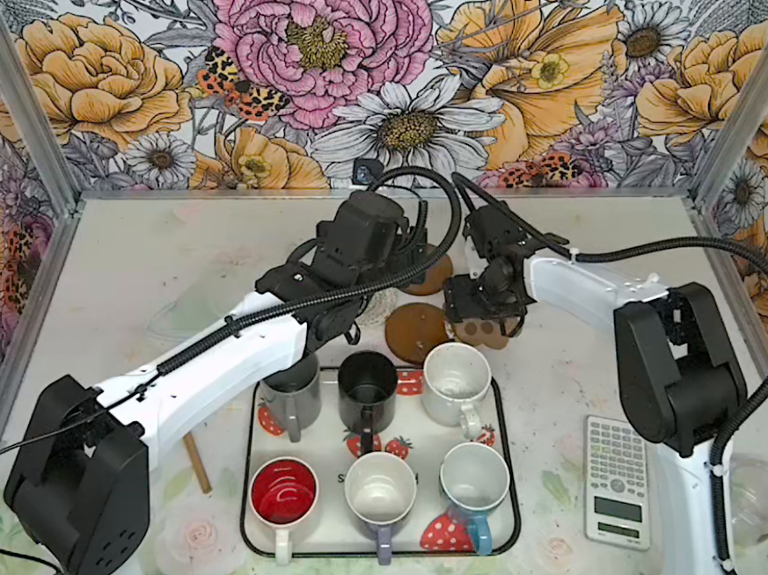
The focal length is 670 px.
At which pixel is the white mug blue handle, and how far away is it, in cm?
(471, 475), 86.6 cm
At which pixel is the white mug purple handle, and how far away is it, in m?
(379, 488), 0.878 m
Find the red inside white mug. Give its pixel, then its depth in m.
(283, 491), 0.860 m
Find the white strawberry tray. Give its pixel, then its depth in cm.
(414, 482), 80.3 cm
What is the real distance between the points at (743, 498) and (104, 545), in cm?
79.7
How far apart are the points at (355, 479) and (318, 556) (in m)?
0.102
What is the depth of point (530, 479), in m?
0.897
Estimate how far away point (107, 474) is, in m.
0.444
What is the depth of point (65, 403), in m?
0.469
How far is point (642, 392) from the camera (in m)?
0.604
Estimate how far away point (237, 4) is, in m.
1.003
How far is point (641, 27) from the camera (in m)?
1.038
